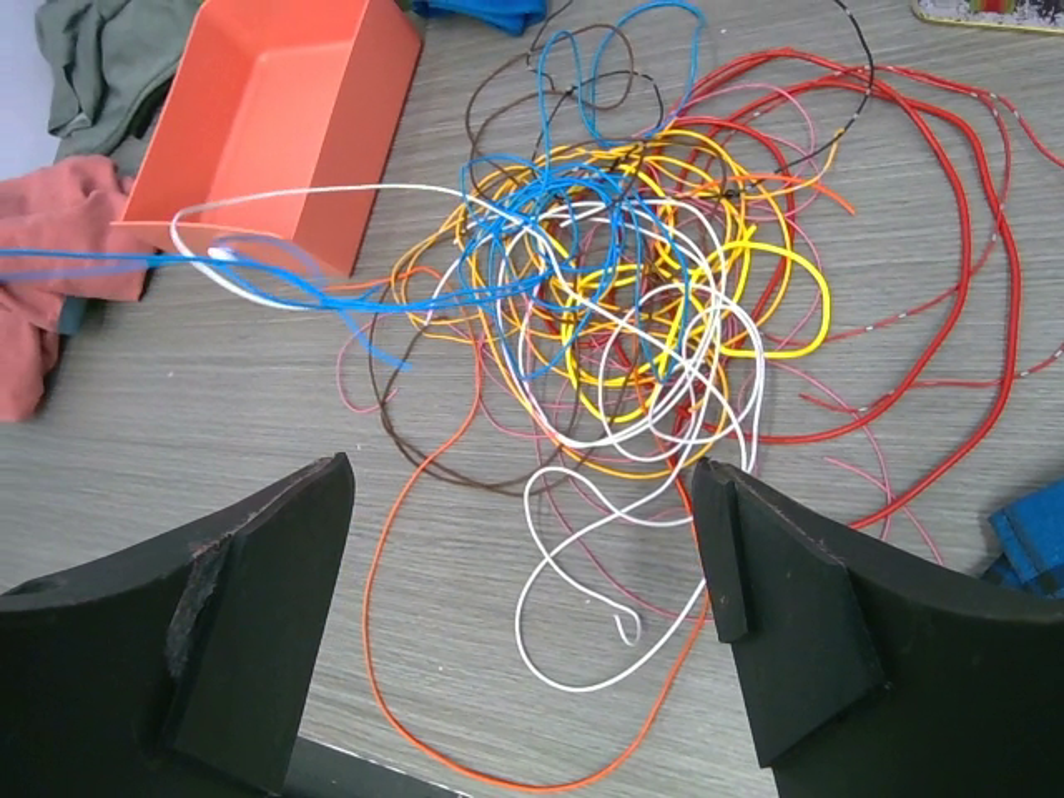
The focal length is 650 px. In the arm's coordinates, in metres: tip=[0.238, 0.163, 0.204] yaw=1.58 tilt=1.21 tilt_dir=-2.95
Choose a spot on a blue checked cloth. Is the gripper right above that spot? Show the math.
Blue checked cloth: at (1028, 527)
Going straight down, the gripper lands at: (700, 540)
Offset right in the image ≈ 0.128 m
Offset up in the image ≈ -0.001 m
Image right, in the arm's axes = (cos(yaw), sin(yaw)) = (cos(1.58), sin(1.58)) = (-0.009, 1.000)
Image up, in the arm's axes = (-sin(yaw), cos(yaw)) = (-1.000, -0.009)
Move = offset right × image right + offset up × image up = 0.128 × (-0.009, 1.000) + (-0.001) × (-1.000, -0.009) = (0.000, 0.128) m
Target = tip + move = (0.238, 0.163) + (0.000, 0.128) = (0.238, 0.291) m
Distance to move = √(0.000² + 0.128²) = 0.128 m
Lined up (within 0.02 m)? 0.128 ≥ 0.02, so no
